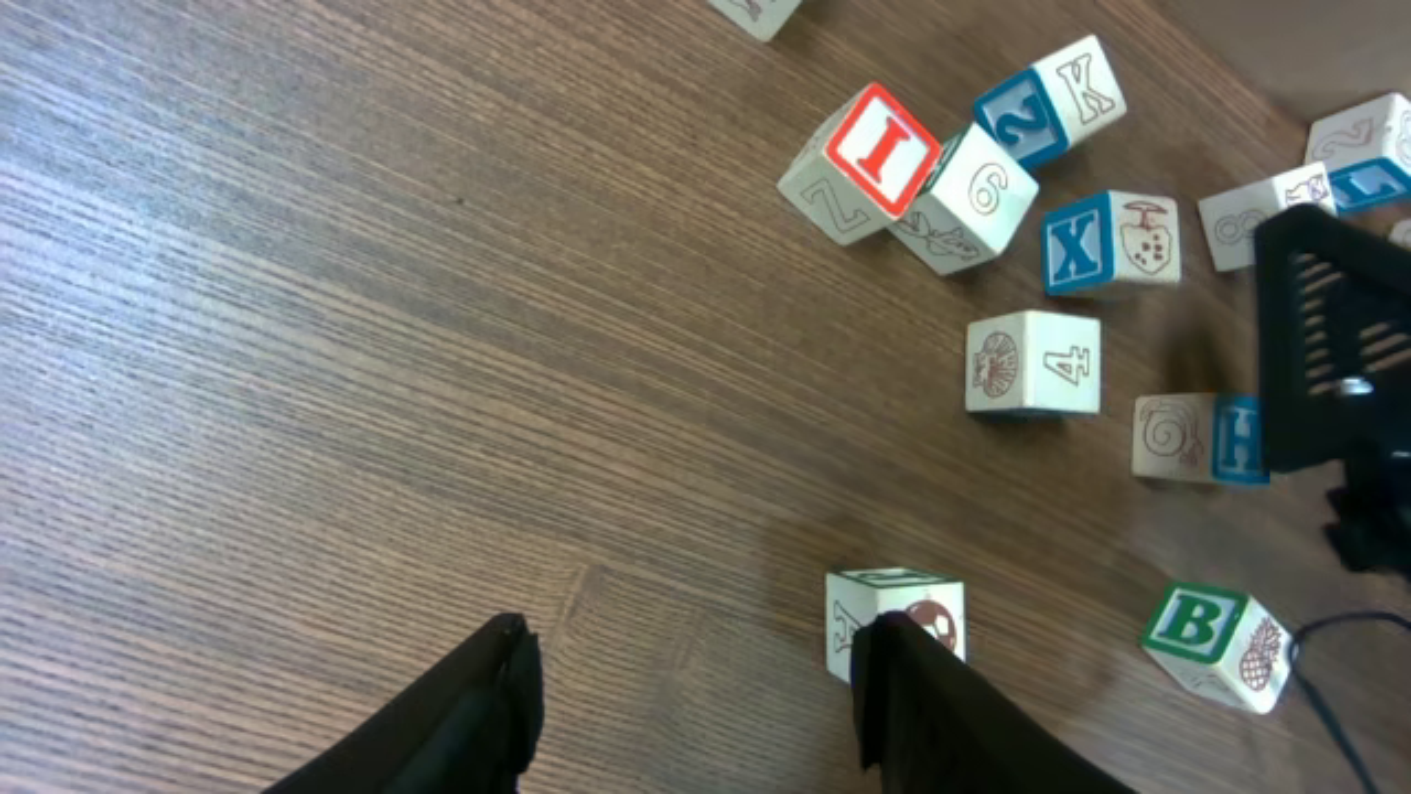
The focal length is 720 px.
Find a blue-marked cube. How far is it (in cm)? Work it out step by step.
Pixel: (1054, 102)
Edges: (1029, 66), (1074, 144)
Span in the image = sqrt((1074 - 1029)**2 + (144 - 66)**2) = 90 px
Real span ~ 2.9 cm
Depth = focal length * real span / span in the image = 720 * 2.9 / 90 = 23.2 cm
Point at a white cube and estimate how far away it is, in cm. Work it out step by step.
Pixel: (1030, 349)
Edges: (1032, 312), (1032, 413)
Span in the image = 413 - 312 = 101 px
Real span ~ 3.1 cm
Depth = focal length * real span / span in the image = 720 * 3.1 / 101 = 22.1 cm
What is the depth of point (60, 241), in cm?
16.3
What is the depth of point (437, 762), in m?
0.063
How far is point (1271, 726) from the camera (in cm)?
28.2
